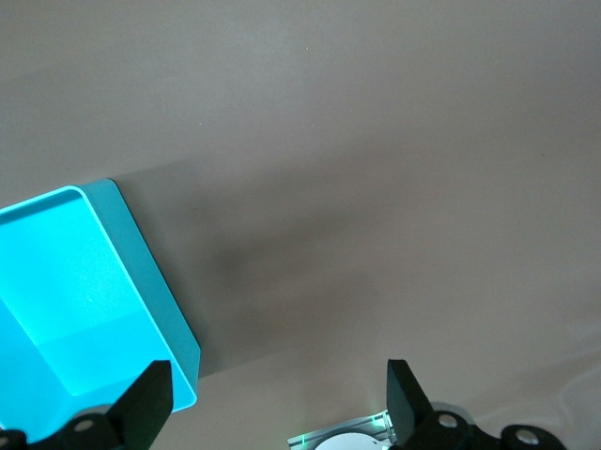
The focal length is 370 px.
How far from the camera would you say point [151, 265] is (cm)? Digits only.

50.9

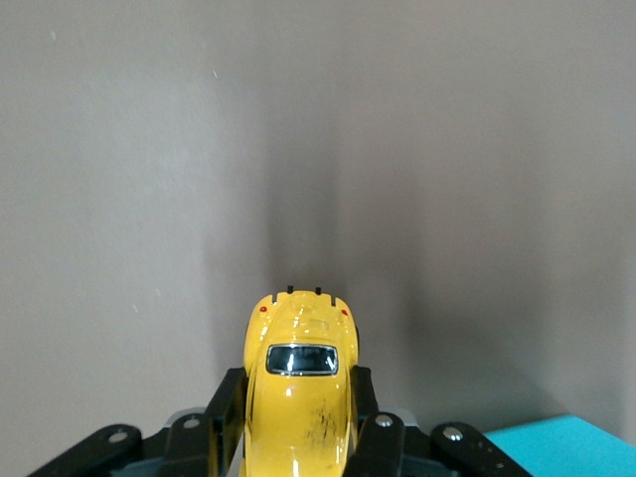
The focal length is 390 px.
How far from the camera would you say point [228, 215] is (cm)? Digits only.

25.9

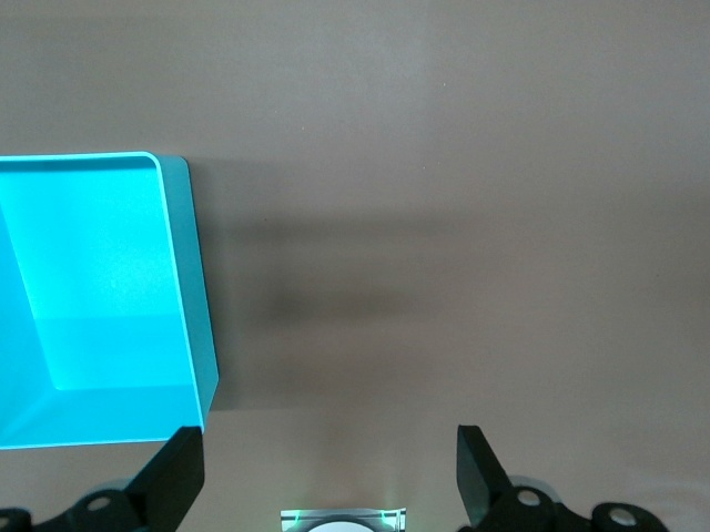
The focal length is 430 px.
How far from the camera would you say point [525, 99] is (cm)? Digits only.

48.9

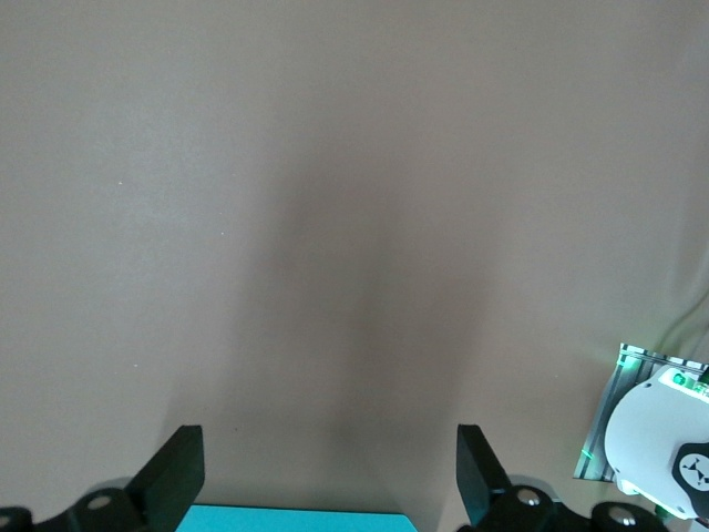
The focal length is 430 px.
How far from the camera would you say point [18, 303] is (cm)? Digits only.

36.5

